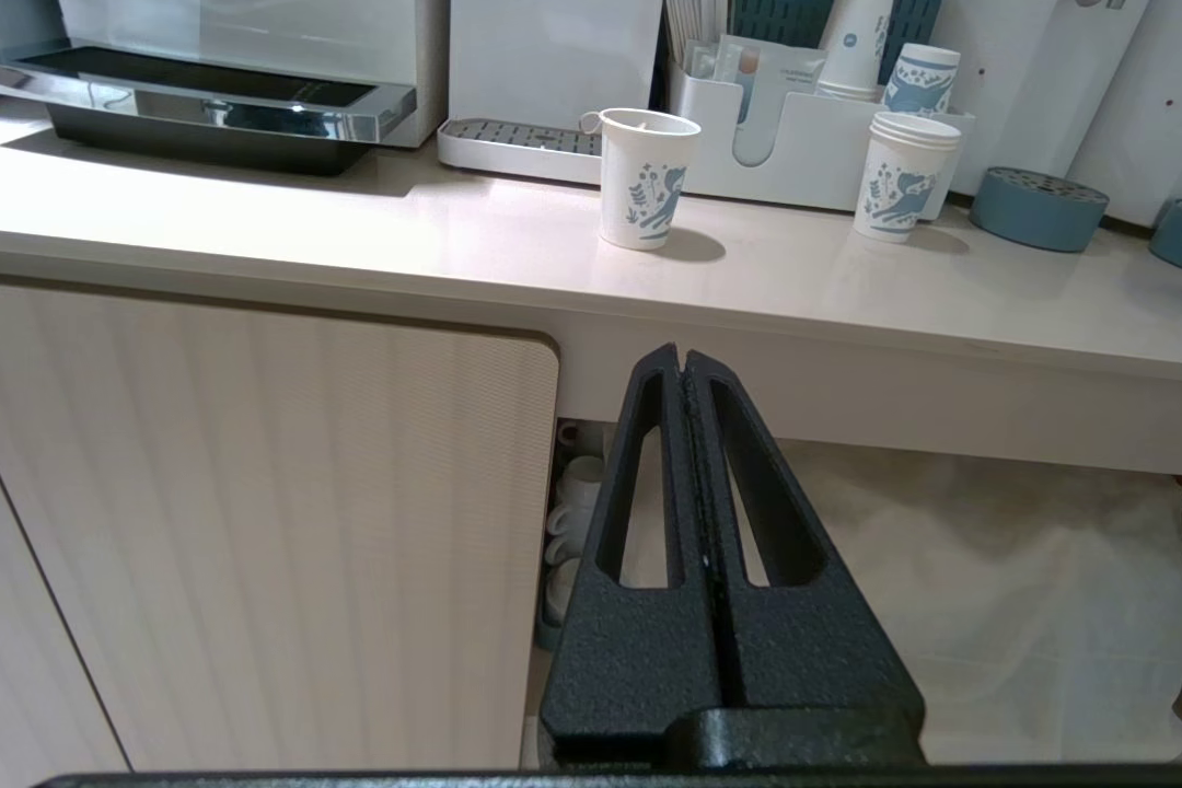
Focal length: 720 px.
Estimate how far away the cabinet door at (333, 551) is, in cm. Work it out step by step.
Actual size ~ 40.3 cm
Opposite edges: (21, 519), (533, 572)
Size in pixels = sqrt((533 - 21)**2 + (572 - 519)**2) = 515 px
Depth = focal length * actual size / size in pixels = 720 * 40.3 / 515 = 56.3 cm
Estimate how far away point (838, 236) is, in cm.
65.0
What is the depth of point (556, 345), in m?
0.498
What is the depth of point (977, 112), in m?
0.753
